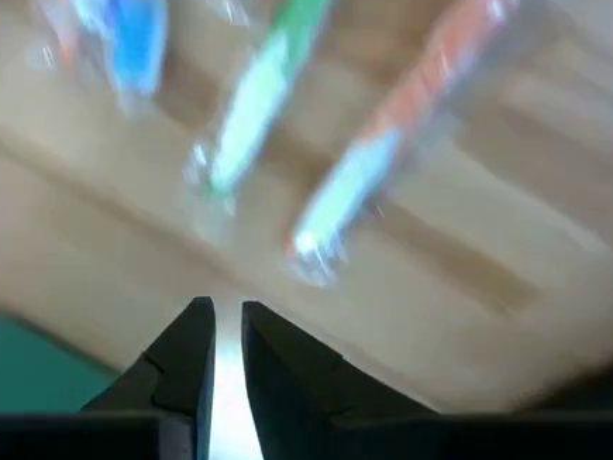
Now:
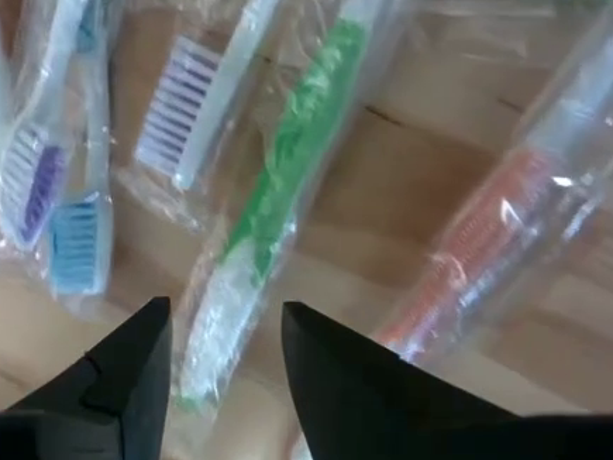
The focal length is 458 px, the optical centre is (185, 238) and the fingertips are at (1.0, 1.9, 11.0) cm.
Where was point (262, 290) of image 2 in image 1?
[285, 91]
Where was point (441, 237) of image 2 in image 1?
[435, 34]
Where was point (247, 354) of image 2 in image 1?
[265, 148]
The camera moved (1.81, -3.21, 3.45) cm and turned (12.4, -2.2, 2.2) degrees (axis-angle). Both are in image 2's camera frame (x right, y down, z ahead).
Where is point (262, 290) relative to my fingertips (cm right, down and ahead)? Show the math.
In image 1: (285, 91)
Lens distortion: small
With the camera's turn undone = (285, 91) rotated by (-12.4, 2.2, -2.2) degrees = (295, 190)
Shift in y = 190 − 290 = -100 px
Pixels from centre = 190 − 238 = -48 px
Depth = (focal length × move down − pixels from centre × move ahead) ÷ shift = (458 × (-3.21) − (-48) × 3.45) ÷ (-100) = (-1470.18 − (-165.6)) ÷ (-100) = -1304.58 ÷ (-100) = 13.0 cm
Right of the camera = (x − centre x) × depth ÷ focal length = (262 − 185) × 13.0 ÷ 458 = 2.2 cm
Down from the camera = (y − centre y) × depth ÷ focal length = (290 − 238) × 13.0 ÷ 458 = 1.5 cm
Offset = (right, down, depth) − fingertips = (2.2, 1.5, 13.0) − (1.0, 1.9, 11.0) = (1.2, -0.4, 2.0) cm
Is that point where the fingertips would close? no
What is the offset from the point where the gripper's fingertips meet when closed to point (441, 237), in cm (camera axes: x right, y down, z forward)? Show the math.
In image 1: (435, 34)
Lens distortion: small
With the camera's turn undone = (435, 34) rotated by (-12.4, 2.2, -2.2) degrees = (434, 132)
Shift in y = 132 − 237 = -105 px
Pixels from centre = 132 − 238 = -106 px
Depth = (focal length × move down − pixels from centre × move ahead) ÷ shift = (458 × (-3.21) − (-106) × 3.45) ÷ (-105) = (-1470.18 − (-365.7)) ÷ (-105) = -1104.48 ÷ (-105) = 10.5 cm
Right of the camera = (x − centre x) × depth ÷ focal length = (441 − 185) × 10.5 ÷ 458 = 5.9 cm
Down from the camera = (y − centre y) × depth ÷ focal length = (237 − 238) × 10.5 ÷ 458 = 0.0 cm
Offset = (right, down, depth) − fingertips = (5.9, 0.0, 10.5) − (1.0, 1.9, 11.0) = (4.9, -1.9, -0.5) cm
Is that point where the fingertips would close? no
